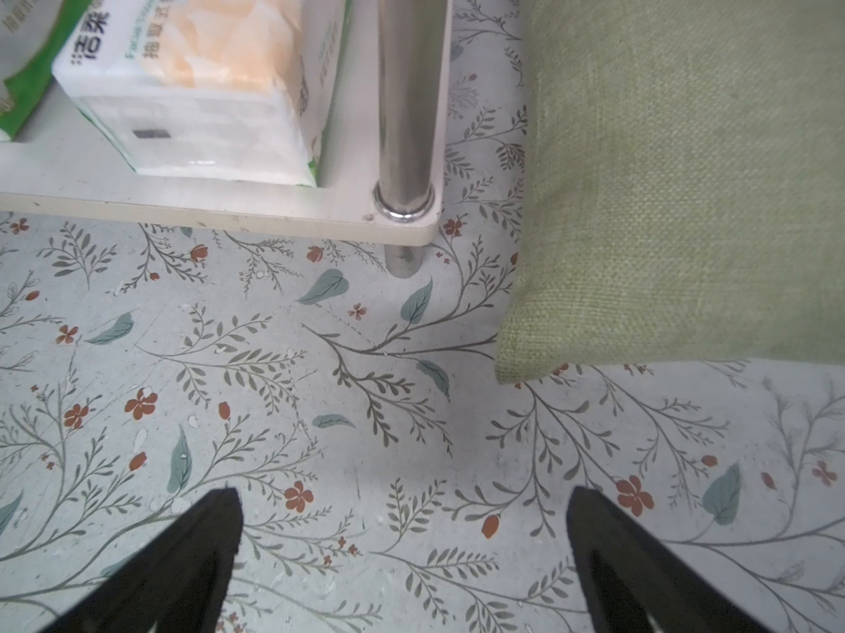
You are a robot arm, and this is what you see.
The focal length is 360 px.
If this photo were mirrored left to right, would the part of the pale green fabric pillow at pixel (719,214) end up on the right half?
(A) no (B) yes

(A) no

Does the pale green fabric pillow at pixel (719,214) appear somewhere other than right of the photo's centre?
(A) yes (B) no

(B) no

